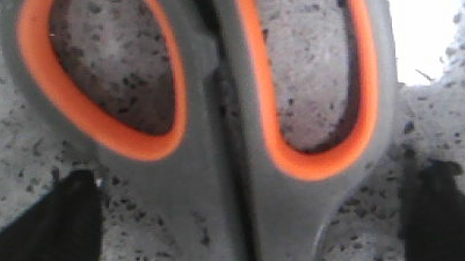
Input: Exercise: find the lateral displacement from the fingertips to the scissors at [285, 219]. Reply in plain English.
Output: It's 6 mm to the right.
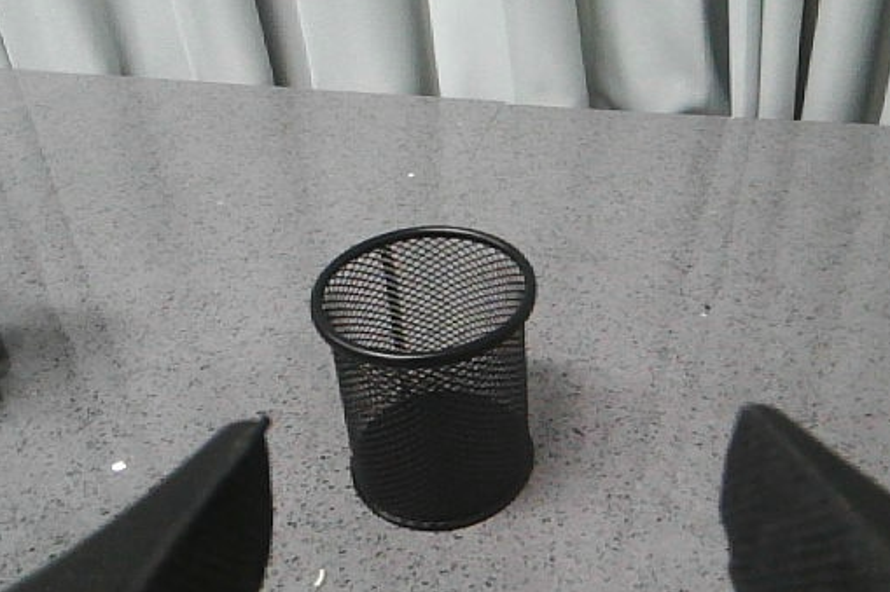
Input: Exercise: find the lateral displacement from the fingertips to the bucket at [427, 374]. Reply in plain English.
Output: It's 26 mm to the left.
